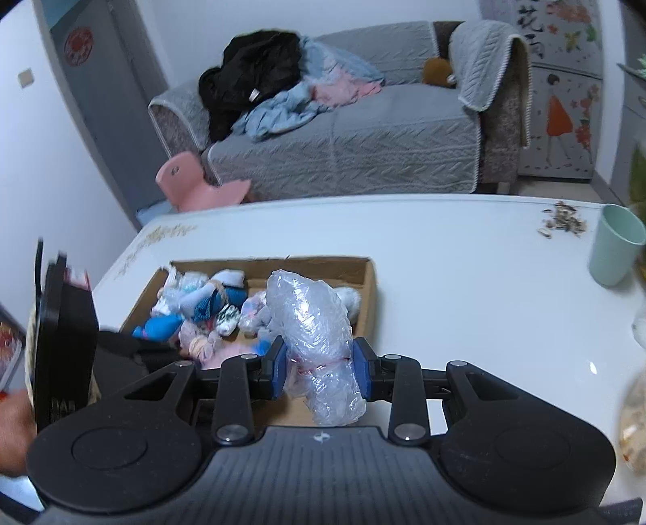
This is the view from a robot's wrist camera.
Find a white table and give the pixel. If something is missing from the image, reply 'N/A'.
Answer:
(464, 291)
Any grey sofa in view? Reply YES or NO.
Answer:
YES.
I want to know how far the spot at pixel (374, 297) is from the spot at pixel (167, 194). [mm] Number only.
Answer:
944
